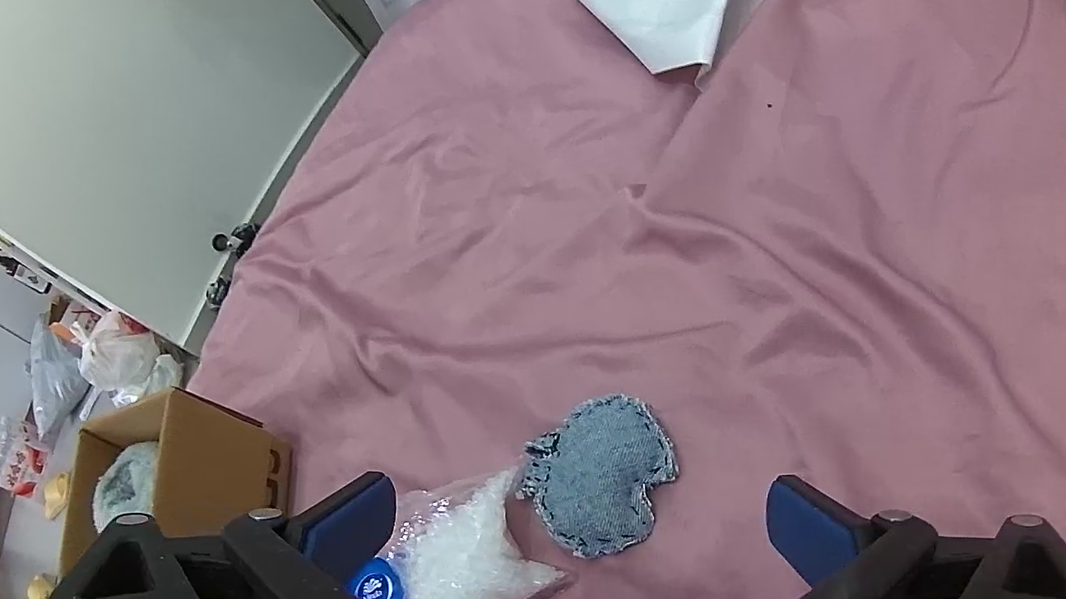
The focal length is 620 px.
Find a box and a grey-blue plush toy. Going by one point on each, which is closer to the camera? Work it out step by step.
Box: pixel (222, 466), depth ~ 29.5 cm
Grey-blue plush toy: pixel (592, 473), depth ~ 23.2 cm
Compare the depths: 23.2 < 29.5
Closer: grey-blue plush toy
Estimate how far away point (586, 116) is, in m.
0.357
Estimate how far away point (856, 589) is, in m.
0.068
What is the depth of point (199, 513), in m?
0.270
